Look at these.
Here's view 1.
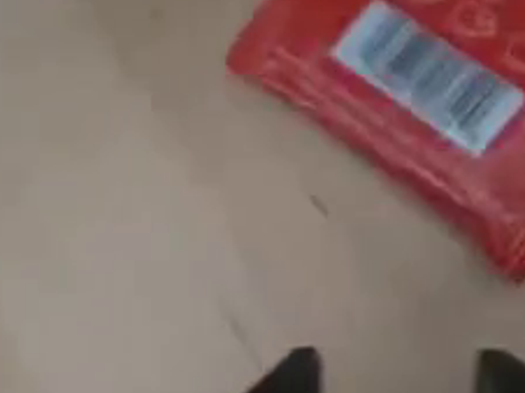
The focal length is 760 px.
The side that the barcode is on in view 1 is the right.
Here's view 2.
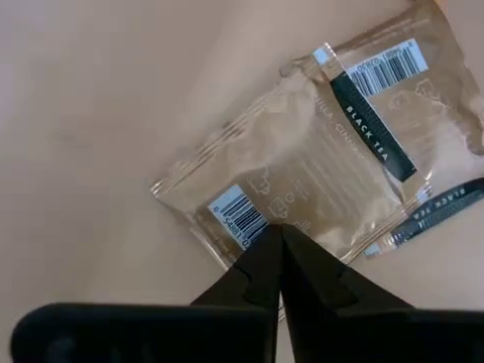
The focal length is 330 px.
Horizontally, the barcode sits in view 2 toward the right.
